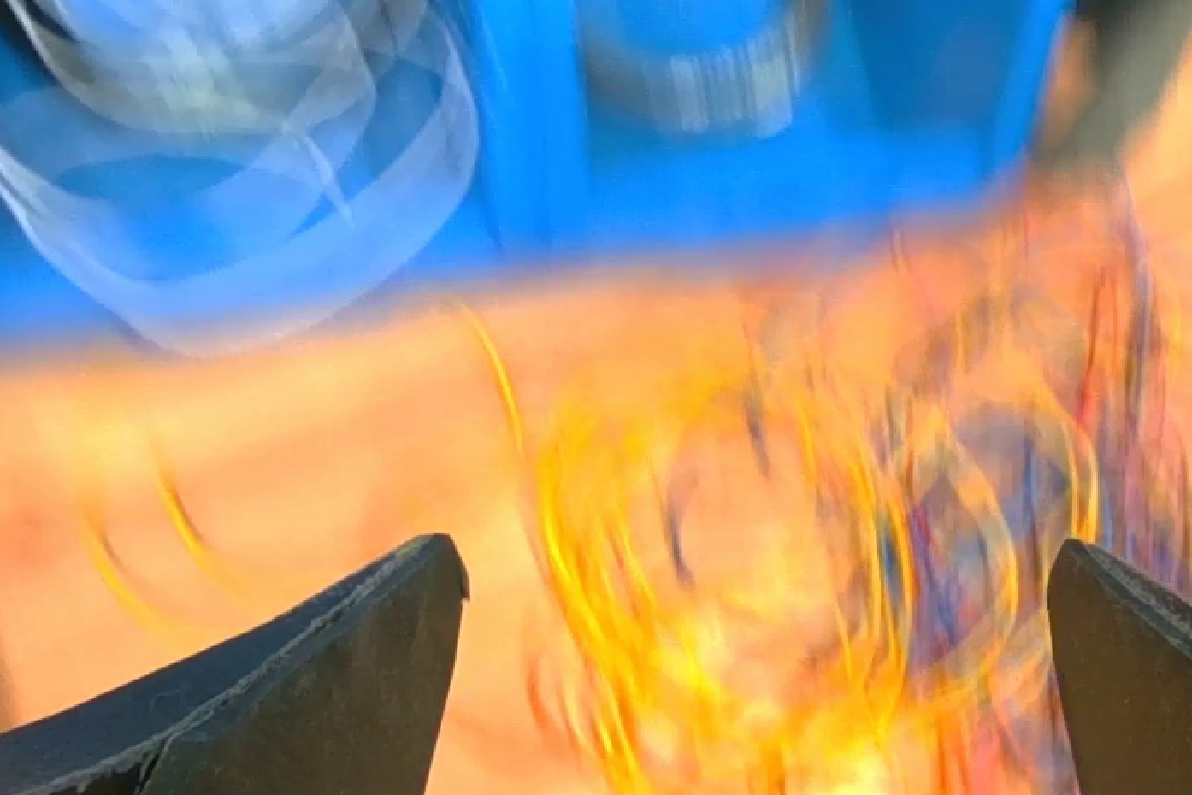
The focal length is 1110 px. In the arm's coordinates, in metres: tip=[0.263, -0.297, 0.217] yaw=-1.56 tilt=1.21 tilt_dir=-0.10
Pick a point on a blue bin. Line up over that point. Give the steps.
Blue bin: at (488, 60)
Where the gripper would land: (586, 696)
Offset right in the picture ~ -0.043 m
Offset up in the picture ~ 0.139 m
Picture right, in the arm's axes = (cos(yaw), sin(yaw)) = (cos(-1.56), sin(-1.56)) = (0.011, -1.000)
Picture up, in the arm's axes = (-sin(yaw), cos(yaw)) = (1.000, 0.011)
Move = offset right * picture right + offset up * picture up = -0.043 * (0.011, -1.000) + 0.139 * (1.000, 0.011) = (0.139, 0.045) m
Target = tip + move = (0.263, -0.297) + (0.139, 0.045) = (0.402, -0.252) m
Distance to move = sqrt(0.139**2 + 0.045**2) = 0.146 m
Lined up before the move (within 0.02 m)? 0.146 >= 0.02, so no
